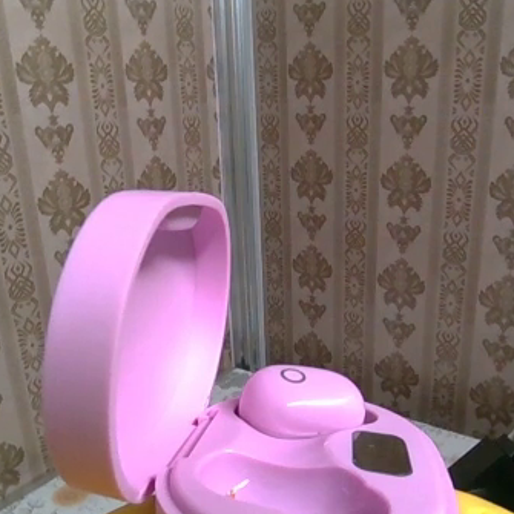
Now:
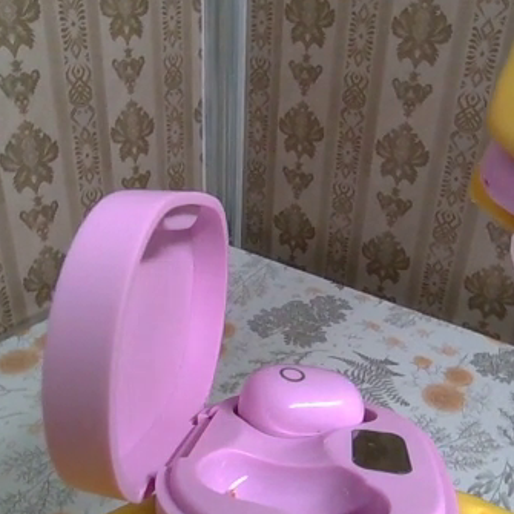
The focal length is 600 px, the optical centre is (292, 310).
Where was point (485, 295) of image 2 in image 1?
[490, 404]
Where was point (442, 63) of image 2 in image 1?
[426, 208]
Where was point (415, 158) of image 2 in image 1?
[412, 288]
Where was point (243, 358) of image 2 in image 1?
hidden
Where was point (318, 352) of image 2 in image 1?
hidden
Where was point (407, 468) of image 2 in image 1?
on the gripper
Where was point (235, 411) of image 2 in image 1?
on the gripper
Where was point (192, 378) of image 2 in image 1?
moved
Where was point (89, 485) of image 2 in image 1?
on the gripper
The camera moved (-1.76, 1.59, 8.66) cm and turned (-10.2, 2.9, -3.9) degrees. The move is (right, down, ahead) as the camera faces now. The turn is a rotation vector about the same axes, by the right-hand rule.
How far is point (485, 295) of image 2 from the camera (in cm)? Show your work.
Same point in image 1: (490, 404)
Lens distortion: small
Without the rotation = (490, 404) rotated by (10.2, -2.9, 3.9) degrees = (451, 308)
Disparity in x = 451 - 485 = -34 px
Pixels from centre = 451 - 292 = 159 px
Depth = (focal length * move right - pixels from centre * move ahead) / disparity = (600 * (-1.76) - 159 * 8.66) / (-34) = (-1056 - 1376.94) / (-34) = -2432.94 / (-34) = 71.6 cm
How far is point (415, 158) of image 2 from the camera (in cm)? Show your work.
Same point in image 1: (412, 288)
Lens distortion: small
Without the rotation = (412, 288) rotated by (10.2, -2.9, 3.9) degrees = (388, 187)
Disparity in y = 187 - 158 = 29 px
Pixels from centre = 187 - 310 = -123 px
Depth = (focal length * move down - pixels from centre * move ahead) / disparity = (600 * 1.59 - (-123) * 8.66) / 29 = (954 - (-1065.18)) / 29 = 2019.18 / 29 = 69.6 cm
